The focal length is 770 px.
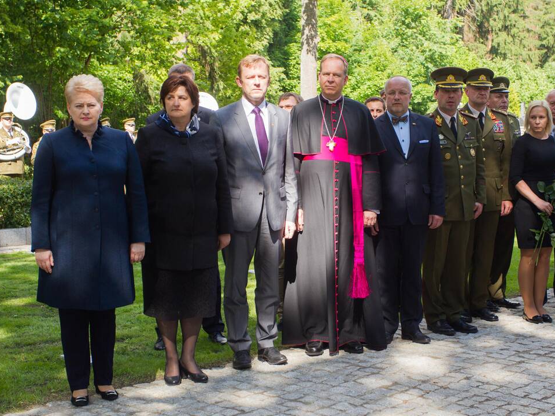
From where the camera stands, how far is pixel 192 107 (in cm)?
574

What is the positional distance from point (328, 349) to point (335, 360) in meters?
0.45

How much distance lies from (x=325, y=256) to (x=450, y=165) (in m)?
1.79

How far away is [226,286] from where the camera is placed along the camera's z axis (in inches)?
248

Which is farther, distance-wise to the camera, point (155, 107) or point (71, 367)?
point (155, 107)

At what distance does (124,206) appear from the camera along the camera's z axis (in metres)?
5.39

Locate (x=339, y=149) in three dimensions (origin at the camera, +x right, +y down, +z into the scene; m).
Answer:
(0.54, -0.52, 6.74)

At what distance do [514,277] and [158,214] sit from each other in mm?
6498

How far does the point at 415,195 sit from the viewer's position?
279 inches

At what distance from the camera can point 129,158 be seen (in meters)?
5.43

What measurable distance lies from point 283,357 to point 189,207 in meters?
1.52

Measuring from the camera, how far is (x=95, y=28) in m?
21.0

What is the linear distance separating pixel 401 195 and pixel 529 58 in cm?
5302

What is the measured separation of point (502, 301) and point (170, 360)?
14.6ft

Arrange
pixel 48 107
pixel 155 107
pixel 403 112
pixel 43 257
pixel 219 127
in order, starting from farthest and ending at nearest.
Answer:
pixel 155 107
pixel 48 107
pixel 403 112
pixel 219 127
pixel 43 257

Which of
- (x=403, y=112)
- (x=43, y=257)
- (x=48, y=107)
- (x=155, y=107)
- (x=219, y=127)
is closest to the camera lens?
(x=43, y=257)

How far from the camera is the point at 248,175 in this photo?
6255mm

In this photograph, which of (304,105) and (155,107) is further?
(155,107)

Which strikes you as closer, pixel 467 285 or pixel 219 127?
pixel 219 127

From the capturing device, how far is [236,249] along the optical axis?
20.5 feet

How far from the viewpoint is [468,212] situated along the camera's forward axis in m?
7.61

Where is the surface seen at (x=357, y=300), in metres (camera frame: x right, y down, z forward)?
(0.72, 0.83, 6.89)

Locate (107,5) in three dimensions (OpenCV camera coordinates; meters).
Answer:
(-4.67, -5.55, 21.02)
